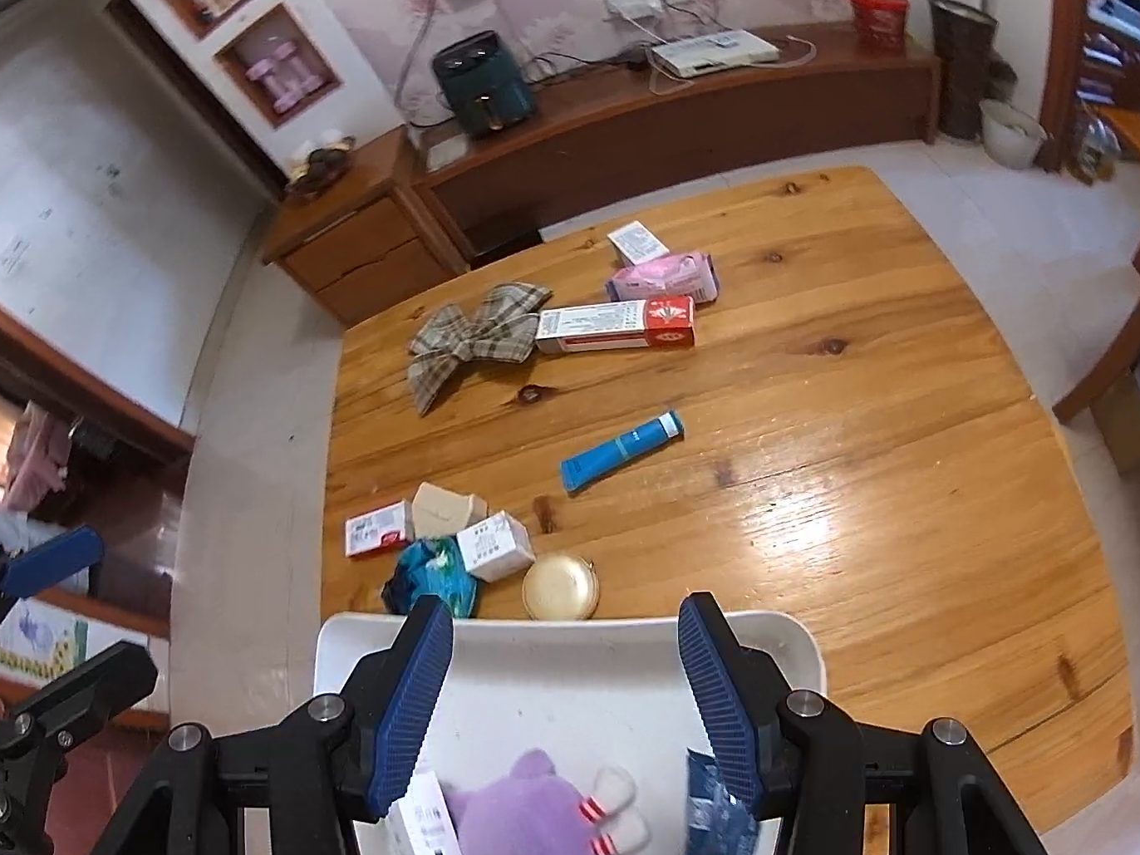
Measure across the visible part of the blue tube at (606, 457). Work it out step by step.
True size ≈ 10.2 cm
Edges: (562, 480), (681, 421)
Apparent size = √((681 - 562)² + (480 - 421)²) = 133 px
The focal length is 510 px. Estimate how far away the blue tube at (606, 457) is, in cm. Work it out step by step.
Depth = focal length · true size / apparent size = 510 · 10.2 / 133 = 39.1 cm
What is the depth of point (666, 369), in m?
0.411
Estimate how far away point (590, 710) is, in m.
0.318
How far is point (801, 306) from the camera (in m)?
0.388
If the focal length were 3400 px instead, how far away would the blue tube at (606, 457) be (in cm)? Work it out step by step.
Depth = focal length · true size / apparent size = 3400 · 10.2 / 133 = 260.8 cm
